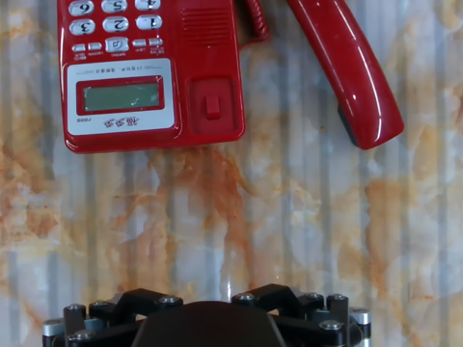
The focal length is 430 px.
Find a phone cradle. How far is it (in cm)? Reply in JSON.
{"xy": [213, 92], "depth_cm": 39.5}
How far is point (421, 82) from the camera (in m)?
0.443
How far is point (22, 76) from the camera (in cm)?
43.6
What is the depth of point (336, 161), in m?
0.443
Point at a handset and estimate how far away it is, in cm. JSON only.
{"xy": [343, 66], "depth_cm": 40.5}
